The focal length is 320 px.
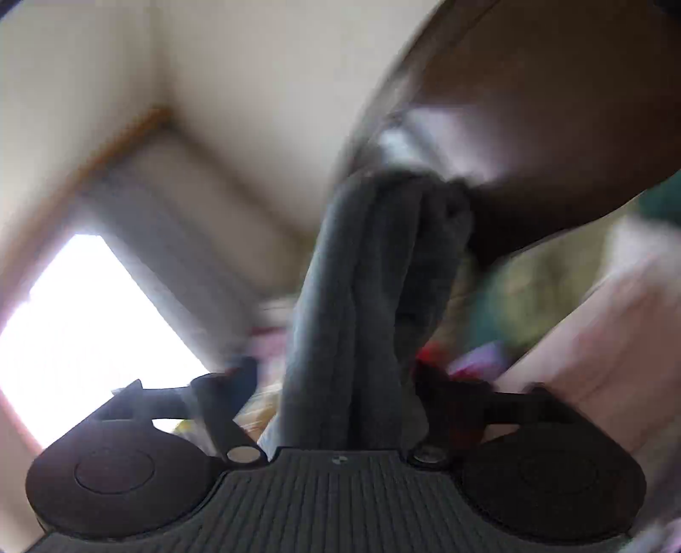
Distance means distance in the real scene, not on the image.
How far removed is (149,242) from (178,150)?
54.0 centimetres

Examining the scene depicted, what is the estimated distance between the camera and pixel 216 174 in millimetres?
1531

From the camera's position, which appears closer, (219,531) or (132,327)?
(219,531)

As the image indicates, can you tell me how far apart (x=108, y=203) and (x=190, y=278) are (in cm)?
68.5

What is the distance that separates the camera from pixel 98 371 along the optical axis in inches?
52.69

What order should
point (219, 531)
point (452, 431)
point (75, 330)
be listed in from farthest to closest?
point (75, 330)
point (452, 431)
point (219, 531)

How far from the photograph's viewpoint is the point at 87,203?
4.364 feet

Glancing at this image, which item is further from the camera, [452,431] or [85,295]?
[85,295]

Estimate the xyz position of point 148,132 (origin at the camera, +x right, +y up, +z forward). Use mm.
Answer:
(-1095, 907, 1444)

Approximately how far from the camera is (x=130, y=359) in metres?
1.408

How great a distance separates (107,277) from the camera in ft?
4.555

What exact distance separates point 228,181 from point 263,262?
1.578 ft

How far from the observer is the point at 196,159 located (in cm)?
150.8

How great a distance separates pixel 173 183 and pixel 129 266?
19.83 inches

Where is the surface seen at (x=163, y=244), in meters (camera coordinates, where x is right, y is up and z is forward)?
(-0.891, 0.227, 1.453)

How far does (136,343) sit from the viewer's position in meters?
1.416

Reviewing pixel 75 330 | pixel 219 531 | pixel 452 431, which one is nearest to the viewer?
pixel 219 531

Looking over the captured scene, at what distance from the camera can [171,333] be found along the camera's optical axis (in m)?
1.442

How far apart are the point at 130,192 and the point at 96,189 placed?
239 mm

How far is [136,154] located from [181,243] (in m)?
0.644

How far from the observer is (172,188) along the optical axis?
1.479 metres

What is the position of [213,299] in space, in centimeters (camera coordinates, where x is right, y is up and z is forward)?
(-61.2, -5.1, 149.1)
